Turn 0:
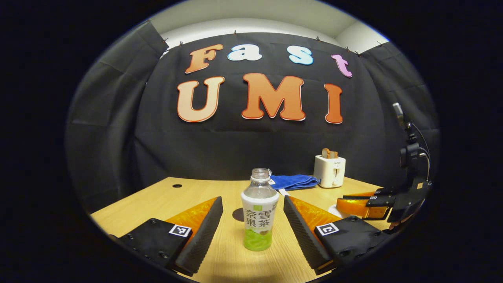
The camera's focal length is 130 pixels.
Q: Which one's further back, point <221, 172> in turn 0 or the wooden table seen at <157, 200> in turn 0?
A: Point <221, 172> in turn 0
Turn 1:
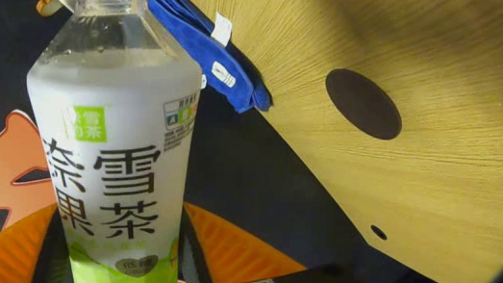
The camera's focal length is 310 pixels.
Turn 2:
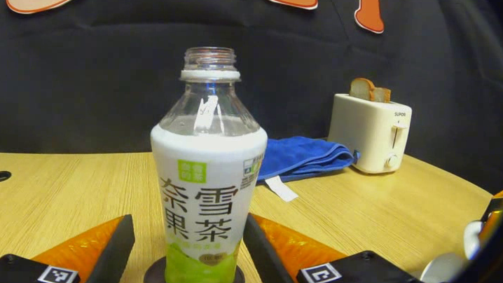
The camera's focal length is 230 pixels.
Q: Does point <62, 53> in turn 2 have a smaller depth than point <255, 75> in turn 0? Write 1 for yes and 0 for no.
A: 1
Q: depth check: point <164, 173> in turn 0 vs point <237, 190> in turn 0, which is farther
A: Point <164, 173> in turn 0
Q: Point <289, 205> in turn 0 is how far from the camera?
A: 111 mm
